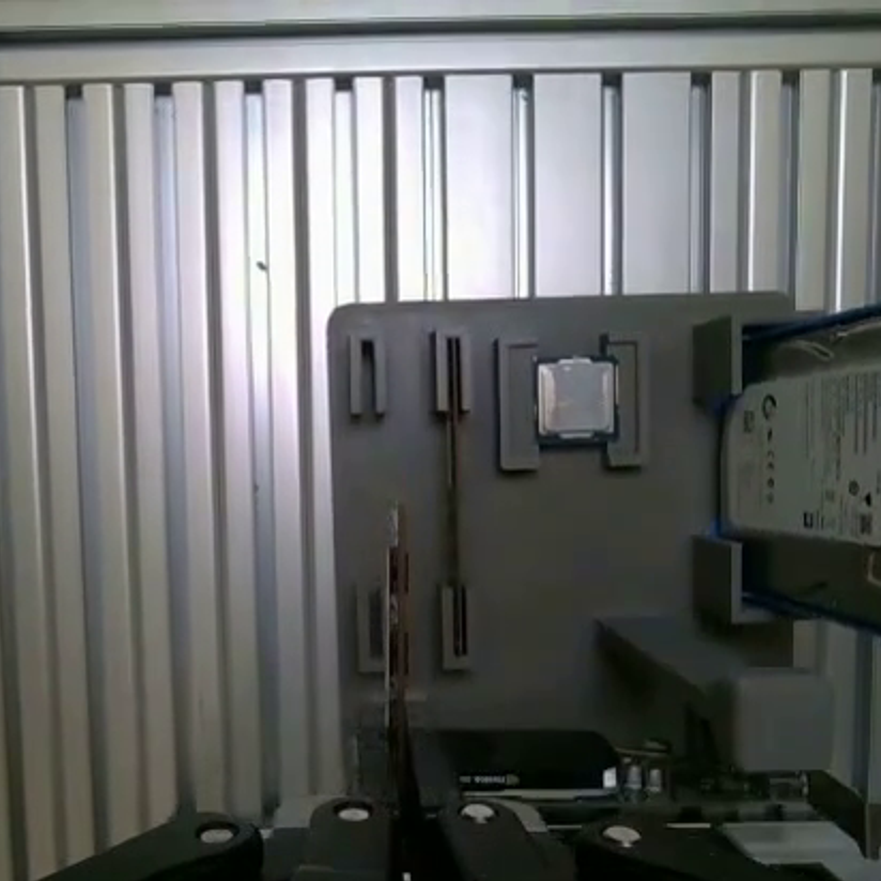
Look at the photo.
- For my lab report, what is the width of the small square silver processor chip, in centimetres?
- 3 centimeters.
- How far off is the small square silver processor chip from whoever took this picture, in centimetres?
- 36 centimeters.
